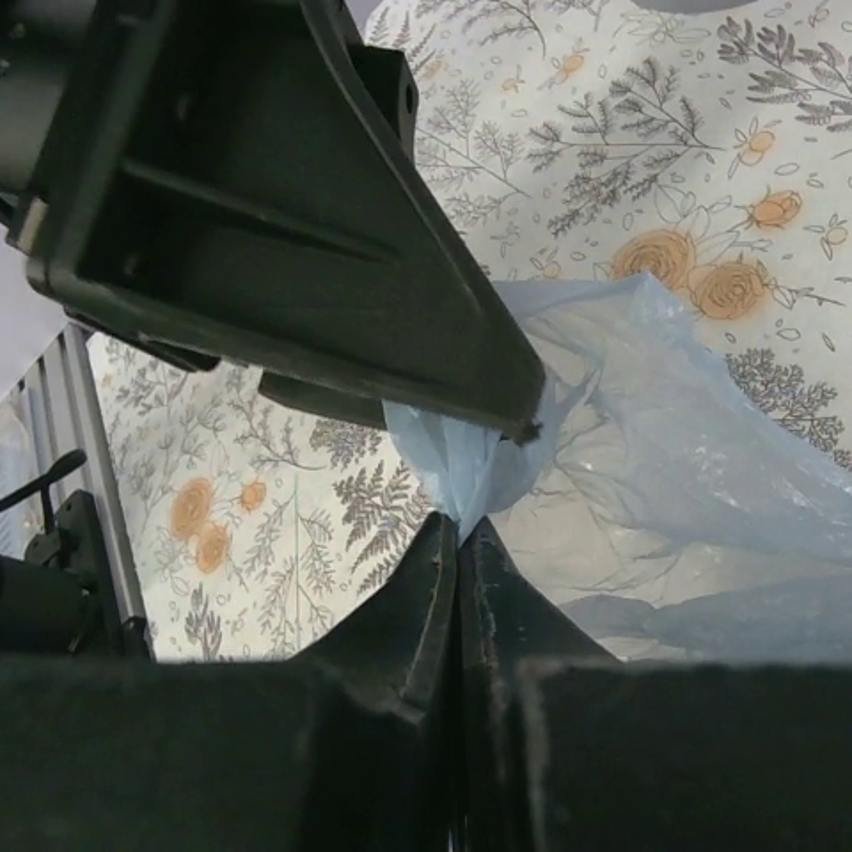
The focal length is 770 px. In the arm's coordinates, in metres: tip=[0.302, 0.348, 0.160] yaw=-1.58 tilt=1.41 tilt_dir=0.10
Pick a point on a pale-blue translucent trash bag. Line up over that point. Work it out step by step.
Pale-blue translucent trash bag: at (689, 528)
Where the gripper would land: (712, 667)
Gap right in the image ~ 0.001 m
Gap up in the image ~ 0.050 m
Image right, in the arm's axes = (cos(yaw), sin(yaw)) = (cos(-1.58), sin(-1.58)) = (-0.009, -1.000)
Image up, in the arm's axes = (-sin(yaw), cos(yaw)) = (1.000, -0.009)
Move = gap right * image right + gap up * image up = 0.001 * (-0.009, -1.000) + 0.050 * (1.000, -0.009) = (0.050, -0.001) m
Target = tip + move = (0.302, 0.348) + (0.050, -0.001) = (0.352, 0.347) m
Distance to move = sqrt(0.050**2 + (-0.001)**2) = 0.050 m
Lined up before moving (within 0.02 m)? 0.050 >= 0.02, so no
